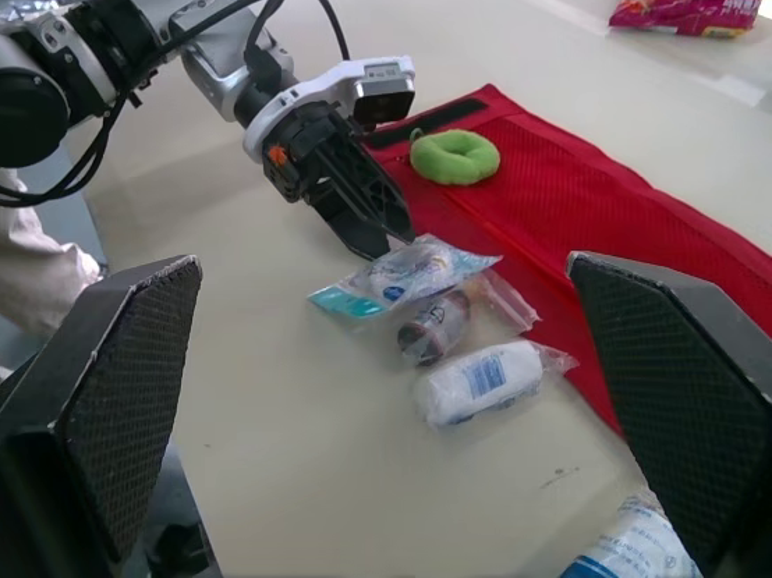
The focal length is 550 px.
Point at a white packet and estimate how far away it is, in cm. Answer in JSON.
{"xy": [491, 376], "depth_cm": 28.2}
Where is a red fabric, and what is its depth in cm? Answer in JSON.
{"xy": [559, 198], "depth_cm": 38.9}
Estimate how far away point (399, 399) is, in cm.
29.2
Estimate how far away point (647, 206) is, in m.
0.377
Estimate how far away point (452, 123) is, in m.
0.469
